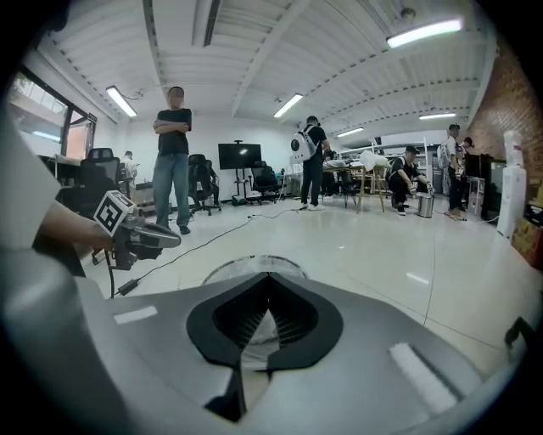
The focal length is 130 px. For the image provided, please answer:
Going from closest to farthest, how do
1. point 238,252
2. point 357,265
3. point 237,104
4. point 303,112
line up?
point 357,265
point 238,252
point 237,104
point 303,112

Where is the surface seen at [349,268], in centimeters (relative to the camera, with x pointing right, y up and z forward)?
(44.3, -30.7, 61.9)

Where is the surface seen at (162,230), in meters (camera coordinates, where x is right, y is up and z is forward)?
(-0.254, -0.041, 0.246)

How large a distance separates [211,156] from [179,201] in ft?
8.731

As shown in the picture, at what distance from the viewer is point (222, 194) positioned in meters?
3.618

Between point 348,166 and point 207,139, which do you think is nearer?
point 348,166

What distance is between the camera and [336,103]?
2.929 m

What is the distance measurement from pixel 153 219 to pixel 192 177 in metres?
1.307

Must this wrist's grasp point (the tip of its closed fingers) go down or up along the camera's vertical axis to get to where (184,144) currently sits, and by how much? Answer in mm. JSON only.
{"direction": "up", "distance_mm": 839}

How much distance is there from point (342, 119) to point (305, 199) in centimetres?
415.5

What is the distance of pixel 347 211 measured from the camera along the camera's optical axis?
6.119 feet

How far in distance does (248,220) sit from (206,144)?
302.2 cm

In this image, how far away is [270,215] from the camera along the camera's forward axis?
2.009 metres

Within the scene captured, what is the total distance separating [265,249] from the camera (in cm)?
93.2

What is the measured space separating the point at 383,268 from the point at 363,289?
241 mm

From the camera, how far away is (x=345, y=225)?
50.79 inches

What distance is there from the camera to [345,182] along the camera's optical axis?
3880 mm

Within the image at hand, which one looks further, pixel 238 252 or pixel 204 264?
pixel 238 252

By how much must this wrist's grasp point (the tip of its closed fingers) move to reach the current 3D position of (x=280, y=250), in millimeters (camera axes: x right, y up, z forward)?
(75, -214, 796)

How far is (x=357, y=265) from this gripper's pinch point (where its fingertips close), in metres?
0.767

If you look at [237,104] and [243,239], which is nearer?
[243,239]

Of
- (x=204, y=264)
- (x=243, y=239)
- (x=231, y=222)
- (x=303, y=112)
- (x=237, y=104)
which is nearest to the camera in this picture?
(x=204, y=264)

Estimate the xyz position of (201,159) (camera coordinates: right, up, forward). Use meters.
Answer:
(-1.297, 1.007, 2.118)

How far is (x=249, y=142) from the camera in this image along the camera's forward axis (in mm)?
3790

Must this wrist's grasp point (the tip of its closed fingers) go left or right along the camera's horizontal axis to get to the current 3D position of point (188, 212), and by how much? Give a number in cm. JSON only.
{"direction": "left", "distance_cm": 99.7}

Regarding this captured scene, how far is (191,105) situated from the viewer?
8.383ft

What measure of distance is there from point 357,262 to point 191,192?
2.679 metres
